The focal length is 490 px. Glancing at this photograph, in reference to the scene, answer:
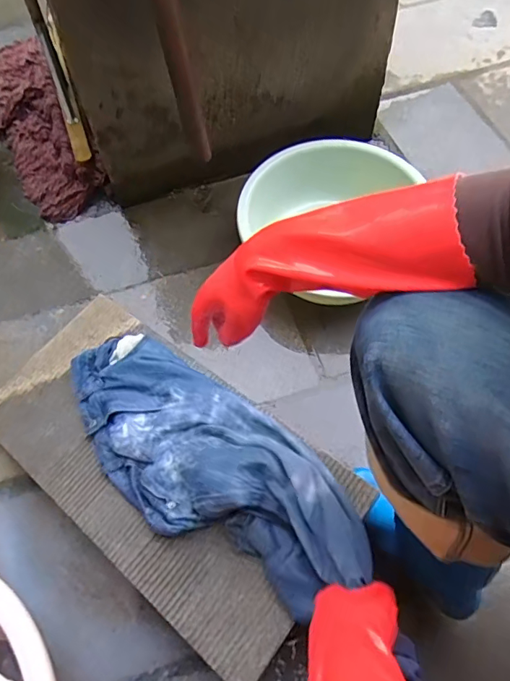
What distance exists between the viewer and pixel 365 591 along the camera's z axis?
47.6 centimetres

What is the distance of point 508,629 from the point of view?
699mm

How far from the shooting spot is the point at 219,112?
92.3 cm

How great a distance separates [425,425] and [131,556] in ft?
1.581

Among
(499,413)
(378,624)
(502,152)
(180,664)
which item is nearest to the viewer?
(499,413)

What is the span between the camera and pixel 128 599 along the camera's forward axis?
73.1cm

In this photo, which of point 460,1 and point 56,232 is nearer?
point 56,232

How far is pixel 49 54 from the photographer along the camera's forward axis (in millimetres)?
1041

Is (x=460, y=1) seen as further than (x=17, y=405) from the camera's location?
Yes

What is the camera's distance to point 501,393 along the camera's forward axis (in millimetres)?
344

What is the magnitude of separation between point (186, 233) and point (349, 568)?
0.758 m

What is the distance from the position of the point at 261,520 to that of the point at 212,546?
0.086m

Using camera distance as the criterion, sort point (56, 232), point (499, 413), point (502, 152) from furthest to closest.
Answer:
1. point (502, 152)
2. point (56, 232)
3. point (499, 413)

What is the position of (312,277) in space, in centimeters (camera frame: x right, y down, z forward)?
(4.9, -5.3, 41.5)

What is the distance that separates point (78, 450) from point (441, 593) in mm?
540

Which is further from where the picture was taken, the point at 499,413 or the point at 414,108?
the point at 414,108

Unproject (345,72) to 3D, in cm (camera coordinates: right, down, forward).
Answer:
(18.2, -53.7, 97.0)

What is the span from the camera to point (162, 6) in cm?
61.1

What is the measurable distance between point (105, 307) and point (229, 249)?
307 mm

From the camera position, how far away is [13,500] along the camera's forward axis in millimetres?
790

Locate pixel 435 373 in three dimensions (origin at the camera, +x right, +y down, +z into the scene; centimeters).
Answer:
(13.0, 2.3, 35.7)

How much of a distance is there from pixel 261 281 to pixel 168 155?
24.55 inches

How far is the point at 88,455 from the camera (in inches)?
29.59
